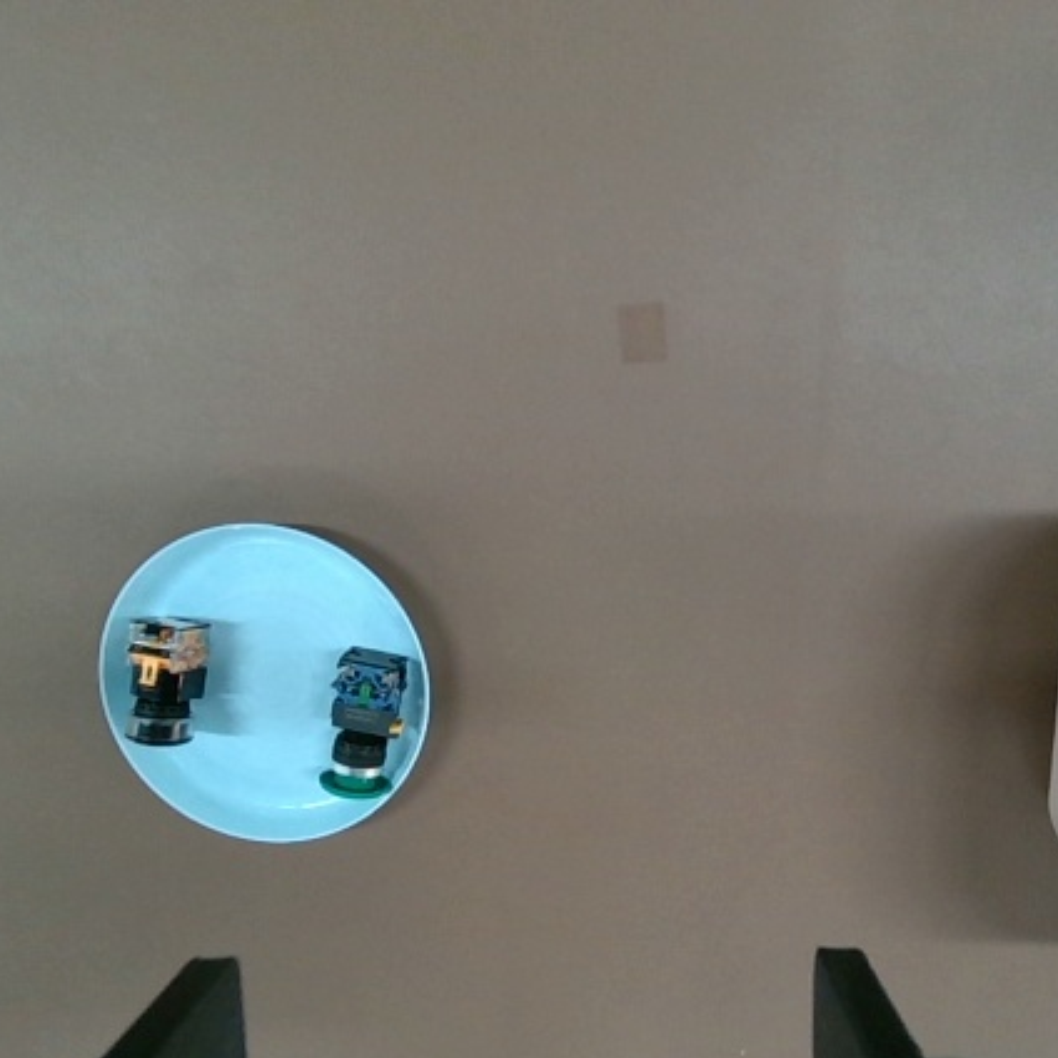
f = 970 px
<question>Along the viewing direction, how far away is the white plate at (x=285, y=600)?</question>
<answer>0.530m</answer>
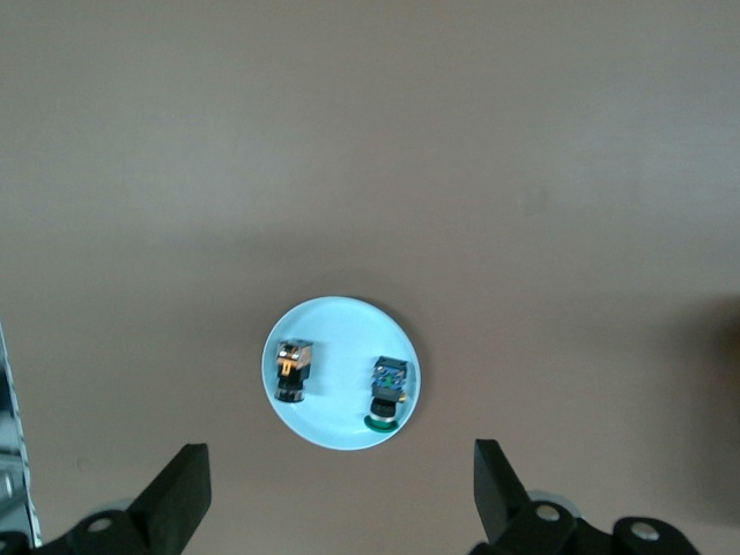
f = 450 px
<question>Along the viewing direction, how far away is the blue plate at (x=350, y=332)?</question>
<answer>0.504m</answer>
